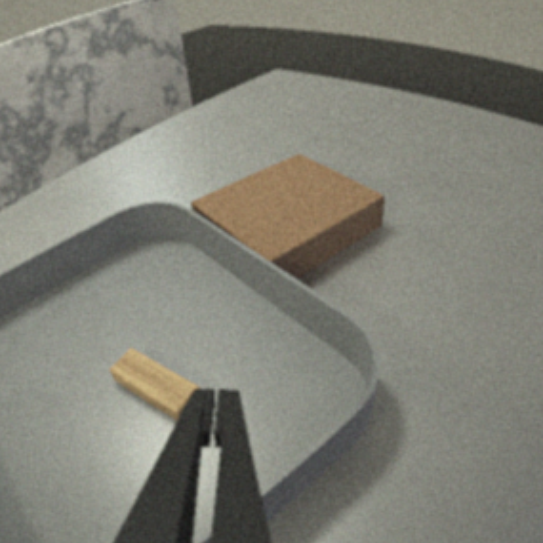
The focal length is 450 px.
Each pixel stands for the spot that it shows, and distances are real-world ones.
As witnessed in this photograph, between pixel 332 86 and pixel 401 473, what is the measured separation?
1.729ft

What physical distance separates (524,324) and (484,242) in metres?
0.083

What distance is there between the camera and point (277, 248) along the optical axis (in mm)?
282

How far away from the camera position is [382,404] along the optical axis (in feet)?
0.736

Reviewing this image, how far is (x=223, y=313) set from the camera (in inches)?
10.94

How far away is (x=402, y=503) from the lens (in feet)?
0.599

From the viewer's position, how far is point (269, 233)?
295 millimetres

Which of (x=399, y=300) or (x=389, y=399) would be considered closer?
(x=389, y=399)

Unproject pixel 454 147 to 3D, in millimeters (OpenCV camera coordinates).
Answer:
(191, -125, 430)

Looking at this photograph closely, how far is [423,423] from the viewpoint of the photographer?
213 millimetres

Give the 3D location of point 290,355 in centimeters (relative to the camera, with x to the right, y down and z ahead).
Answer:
(1.1, 4.7, 25.0)

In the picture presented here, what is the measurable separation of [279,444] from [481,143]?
0.383 m

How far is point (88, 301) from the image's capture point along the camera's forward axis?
0.292 metres

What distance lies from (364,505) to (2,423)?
19.9 cm

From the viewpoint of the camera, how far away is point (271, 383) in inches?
9.31
